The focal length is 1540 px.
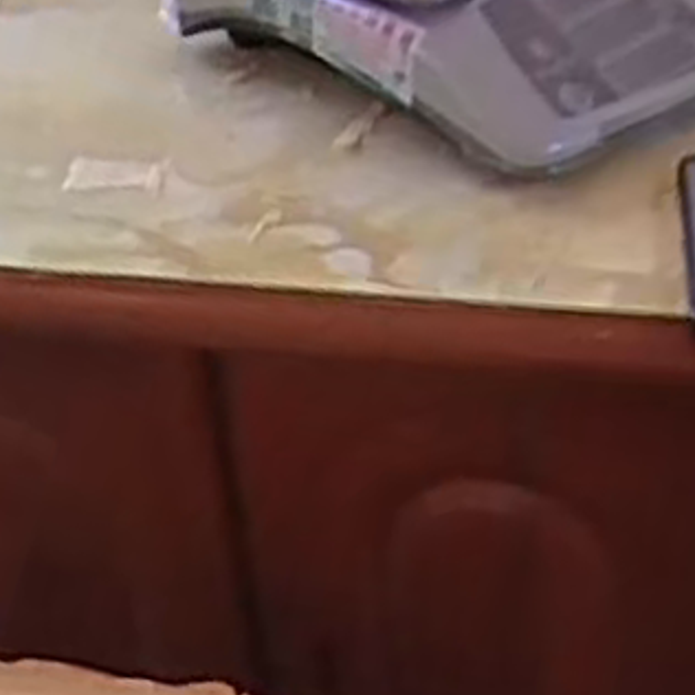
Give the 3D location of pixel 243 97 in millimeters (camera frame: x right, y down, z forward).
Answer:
(-67, -159, 998)

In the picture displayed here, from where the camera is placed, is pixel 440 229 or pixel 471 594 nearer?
pixel 440 229

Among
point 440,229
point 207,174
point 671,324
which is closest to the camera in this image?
point 671,324

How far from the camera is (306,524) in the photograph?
929 millimetres

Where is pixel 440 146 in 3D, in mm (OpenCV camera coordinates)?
(52, -112, 876)

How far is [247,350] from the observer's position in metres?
0.823

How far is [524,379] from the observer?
2.609 ft

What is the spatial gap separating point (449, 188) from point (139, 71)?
300mm

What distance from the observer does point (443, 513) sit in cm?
89.3

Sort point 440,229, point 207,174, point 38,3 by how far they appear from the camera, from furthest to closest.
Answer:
point 38,3 > point 207,174 > point 440,229

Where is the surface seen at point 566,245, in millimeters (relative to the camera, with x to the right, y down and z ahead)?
(113, -53, 810)

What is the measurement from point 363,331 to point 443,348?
0.136ft

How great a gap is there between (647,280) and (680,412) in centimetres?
6.8

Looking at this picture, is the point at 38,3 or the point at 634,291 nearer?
the point at 634,291

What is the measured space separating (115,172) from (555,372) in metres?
0.301

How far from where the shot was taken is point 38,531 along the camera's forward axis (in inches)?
39.20

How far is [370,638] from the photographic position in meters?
0.980

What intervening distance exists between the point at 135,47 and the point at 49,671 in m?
0.465

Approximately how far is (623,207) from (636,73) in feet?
0.322

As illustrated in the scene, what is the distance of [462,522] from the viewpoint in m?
0.890

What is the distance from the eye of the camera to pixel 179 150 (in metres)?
0.935

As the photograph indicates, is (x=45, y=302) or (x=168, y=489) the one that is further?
(x=168, y=489)

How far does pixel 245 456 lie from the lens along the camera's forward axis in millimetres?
899
